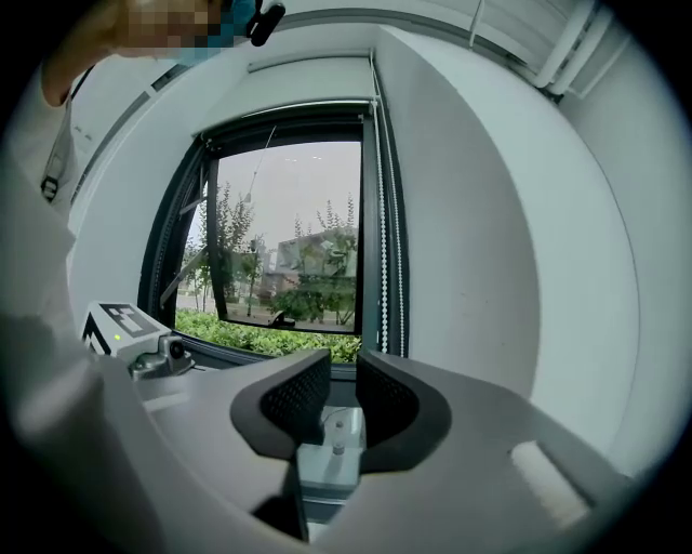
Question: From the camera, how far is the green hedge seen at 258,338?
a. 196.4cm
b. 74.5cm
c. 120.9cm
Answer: b.

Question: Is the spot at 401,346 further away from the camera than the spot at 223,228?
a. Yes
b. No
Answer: b.

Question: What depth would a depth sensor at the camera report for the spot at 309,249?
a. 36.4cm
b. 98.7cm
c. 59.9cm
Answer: c.

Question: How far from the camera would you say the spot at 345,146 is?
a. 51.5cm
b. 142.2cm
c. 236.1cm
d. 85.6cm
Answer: a.

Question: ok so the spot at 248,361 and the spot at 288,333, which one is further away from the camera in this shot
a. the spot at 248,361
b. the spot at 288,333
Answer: b.

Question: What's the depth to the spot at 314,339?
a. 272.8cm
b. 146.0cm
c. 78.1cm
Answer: c.

